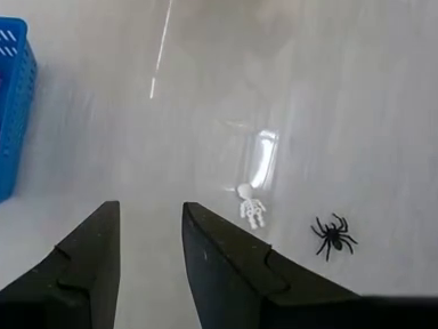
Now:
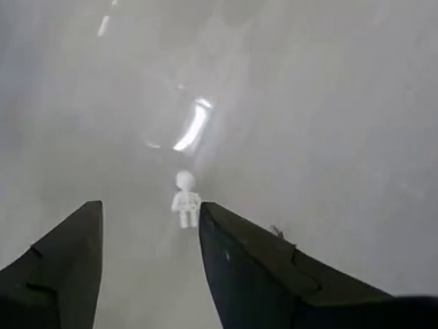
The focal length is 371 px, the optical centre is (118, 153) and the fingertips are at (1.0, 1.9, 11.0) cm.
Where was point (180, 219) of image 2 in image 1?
[250, 222]
